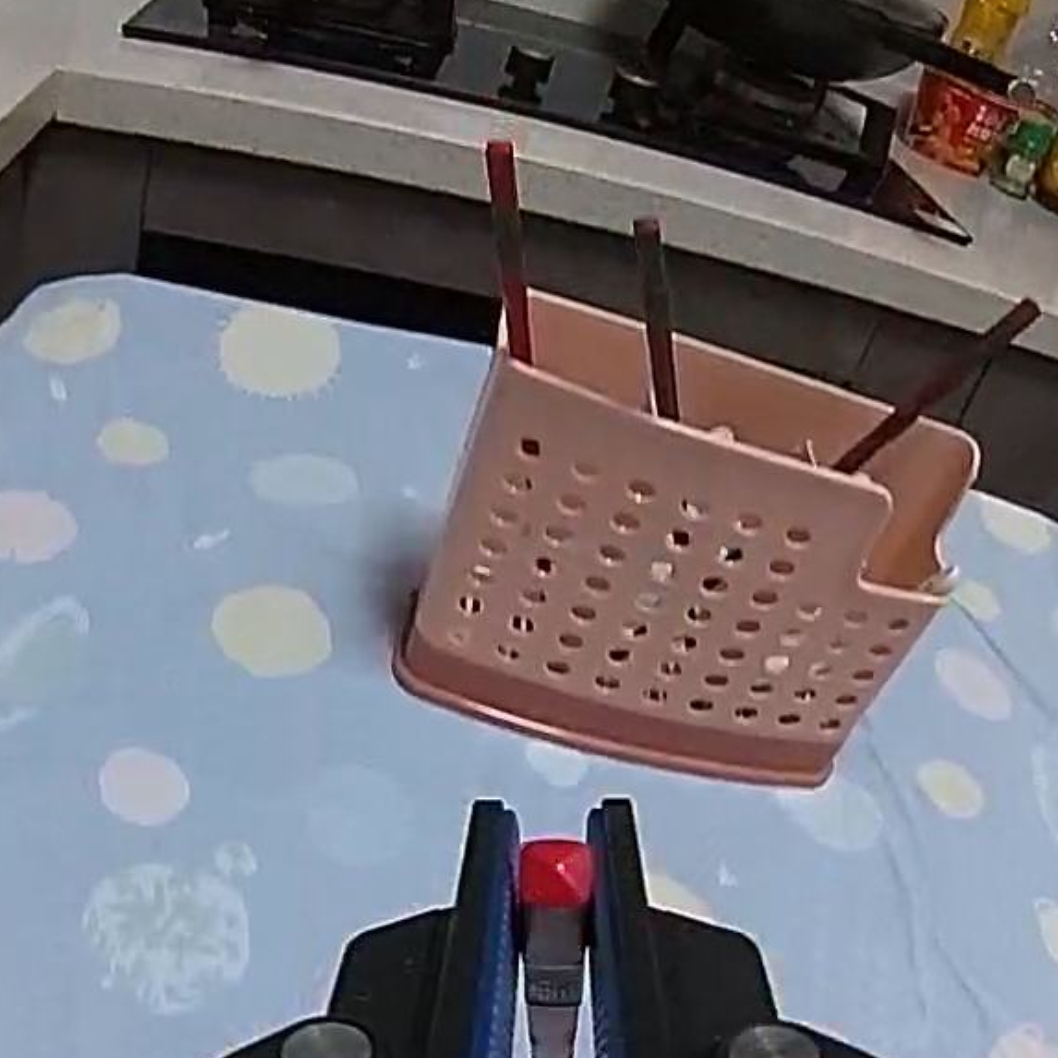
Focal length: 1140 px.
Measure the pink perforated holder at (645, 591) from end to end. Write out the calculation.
Actual size: about 16.0 cm
Opposite edges: (625, 758), (754, 361)
Size in the image = sqrt((754 - 625)^2 + (758 - 361)^2) = 417 px
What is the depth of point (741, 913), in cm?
38.8
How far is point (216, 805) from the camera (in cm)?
35.5
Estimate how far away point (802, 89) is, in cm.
106.9
